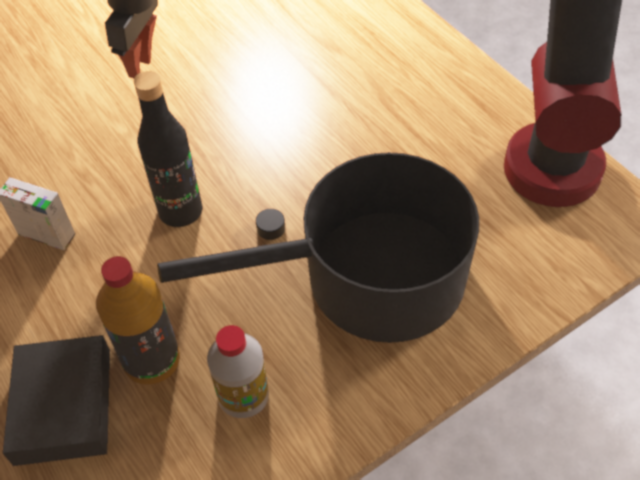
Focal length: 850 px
Question: Check which of the bottle at <238, 372> and the pot at <375, 246> is farther from the camera.
Answer: The pot

Question: Estimate the true distance between the cylinder at <270, 224> and the pot at <375, 246>.
Answer: About 0.136 m

Question: Given the cylinder at <270, 224> and the box at <58, 401>, return the one farther from the camera.
Answer: The cylinder

Question: What's the distance to the surface at <75, 82> from the camera position?
Answer: About 1.283 m

Question: Need depth of the surface at <250, 347> from the camera.
Answer: About 0.885 m

Question: The surface at <446, 201> — depth?
Answer: About 1.044 m

